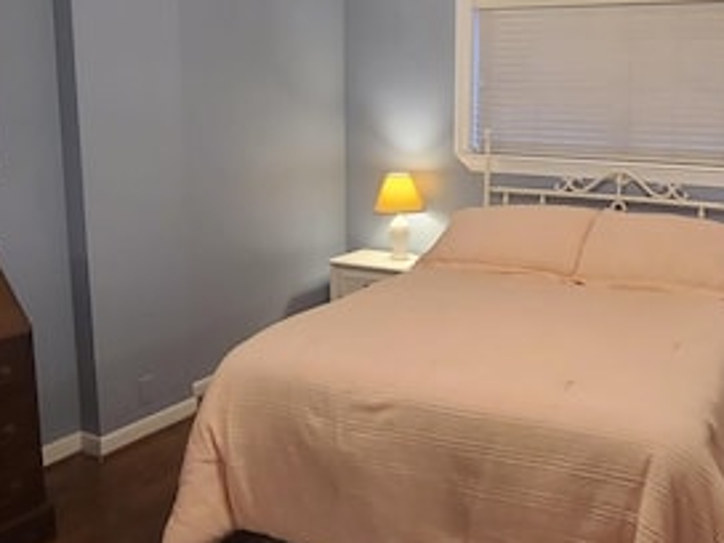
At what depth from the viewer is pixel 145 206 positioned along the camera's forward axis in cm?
319

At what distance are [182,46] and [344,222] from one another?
146 centimetres

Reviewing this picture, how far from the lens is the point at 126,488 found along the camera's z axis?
9.71 ft

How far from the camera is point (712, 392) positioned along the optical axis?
187 centimetres

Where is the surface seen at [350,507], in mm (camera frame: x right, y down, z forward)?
(-11, 627, 2097)

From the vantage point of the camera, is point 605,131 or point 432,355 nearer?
point 432,355

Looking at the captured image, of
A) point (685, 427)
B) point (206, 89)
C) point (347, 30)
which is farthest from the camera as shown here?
point (347, 30)

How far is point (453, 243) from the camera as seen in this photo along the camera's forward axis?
336 centimetres

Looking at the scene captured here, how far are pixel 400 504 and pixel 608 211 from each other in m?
1.80

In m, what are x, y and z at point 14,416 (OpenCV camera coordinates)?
(-1.02, 0.43, 2.55)

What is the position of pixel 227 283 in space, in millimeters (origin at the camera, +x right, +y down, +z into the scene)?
(-610, 43, 3753)

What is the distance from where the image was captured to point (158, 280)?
130 inches

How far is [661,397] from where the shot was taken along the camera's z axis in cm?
181

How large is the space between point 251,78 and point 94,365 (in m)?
1.48

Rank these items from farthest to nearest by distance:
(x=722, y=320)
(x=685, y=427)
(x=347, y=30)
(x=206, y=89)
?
(x=347, y=30) > (x=206, y=89) > (x=722, y=320) > (x=685, y=427)

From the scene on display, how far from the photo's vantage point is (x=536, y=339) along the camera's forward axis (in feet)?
7.43

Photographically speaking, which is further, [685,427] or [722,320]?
[722,320]

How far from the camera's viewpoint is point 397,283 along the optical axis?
3.05m

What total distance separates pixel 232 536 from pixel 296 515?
0.45m

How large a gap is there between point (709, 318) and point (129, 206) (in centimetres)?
226

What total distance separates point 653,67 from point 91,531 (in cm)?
294

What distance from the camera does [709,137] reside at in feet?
10.6

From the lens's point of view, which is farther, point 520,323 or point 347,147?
point 347,147
